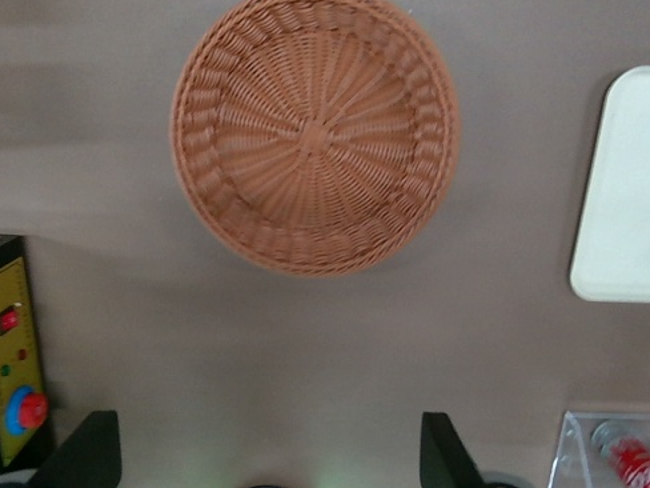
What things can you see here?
Wicker basket, white tray, yellow panel with buttons, clear bin, red-labelled bottle, gripper fingers

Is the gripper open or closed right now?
The gripper is open, with its two dark fingers wide apart.

Depth estimate for the spot at column 493, row 206, please. [cm] Digits only.
60.3

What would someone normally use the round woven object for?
Holding bread, fruit or small items

The spot at column 283, row 22 closer than the spot at column 482, row 190? (yes/no)
Yes.

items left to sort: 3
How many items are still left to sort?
There are 3 items left to sort.

depth of the basket at column 316, row 127
[cm] Digits only.
56.4

